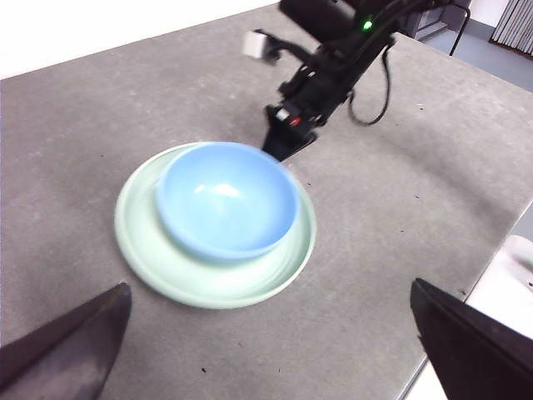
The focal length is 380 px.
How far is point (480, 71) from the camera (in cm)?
89.1
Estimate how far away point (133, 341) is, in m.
0.38
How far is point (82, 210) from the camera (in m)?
0.49
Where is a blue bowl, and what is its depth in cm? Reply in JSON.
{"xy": [228, 202], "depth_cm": 45.7}
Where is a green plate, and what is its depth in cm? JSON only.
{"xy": [198, 282], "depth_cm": 38.3}
